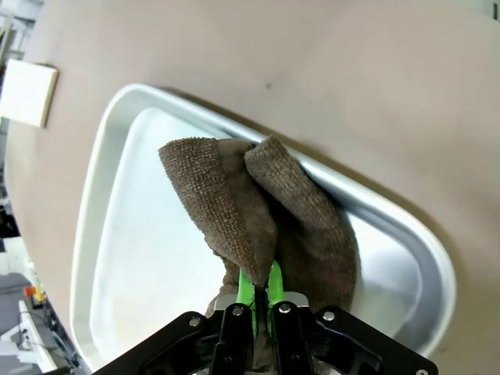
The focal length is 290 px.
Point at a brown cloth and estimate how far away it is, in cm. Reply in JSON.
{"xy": [259, 211], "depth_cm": 12.6}
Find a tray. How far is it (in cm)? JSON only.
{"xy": [136, 276], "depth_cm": 25.3}
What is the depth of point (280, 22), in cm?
16.7
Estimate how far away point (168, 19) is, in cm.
22.8
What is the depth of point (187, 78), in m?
0.212
